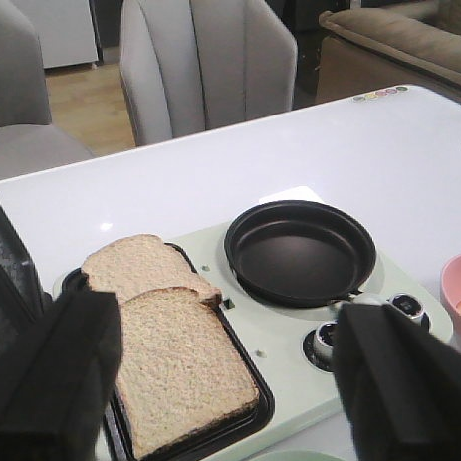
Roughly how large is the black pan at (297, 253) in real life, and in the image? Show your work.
Real span ≈ 16.2 cm
Opposite edges: (225, 248), (376, 258)
Span in the image = √((376 − 225)² + (258 − 248)²) = 151 px
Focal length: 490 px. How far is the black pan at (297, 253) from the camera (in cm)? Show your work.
Distance = focal length × real span / span in the image = 490 × 16.2 / 151 = 52.6 cm
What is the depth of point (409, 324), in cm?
9.6
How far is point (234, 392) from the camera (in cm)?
40.2
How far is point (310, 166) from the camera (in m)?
0.815
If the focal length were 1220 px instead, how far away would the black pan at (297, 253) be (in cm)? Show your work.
Distance = focal length × real span / span in the image = 1220 × 16.2 / 151 = 130.9 cm
